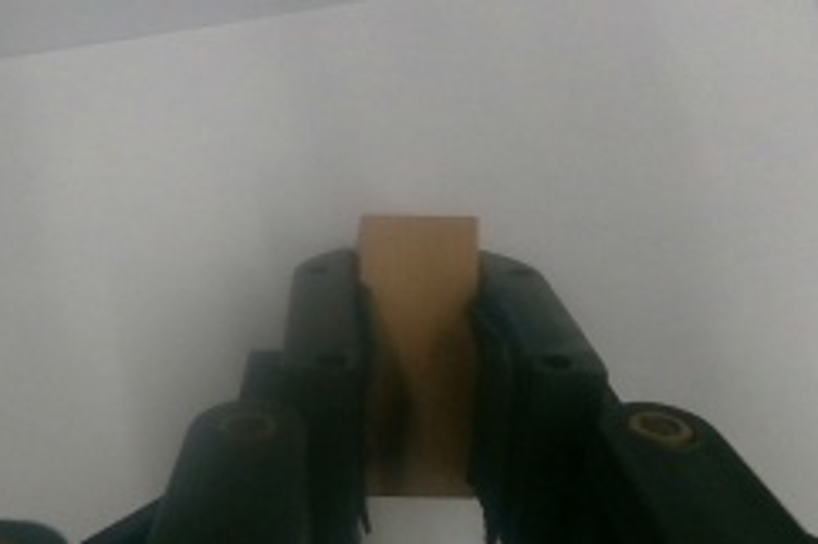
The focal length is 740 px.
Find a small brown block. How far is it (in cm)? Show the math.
Pixel: (417, 251)
Edges: (419, 217), (419, 495)
Span in pixels = 495 - 217 = 278 px
Actual span ≈ 3.5 cm
Depth = focal length * actual span / span in pixels = 740 * 3.5 / 278 = 9.3 cm
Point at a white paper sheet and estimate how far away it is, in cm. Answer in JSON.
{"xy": [593, 103], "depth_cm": 12.1}
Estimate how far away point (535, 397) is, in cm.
7.5
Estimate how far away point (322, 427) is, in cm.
7.6
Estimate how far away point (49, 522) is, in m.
0.11
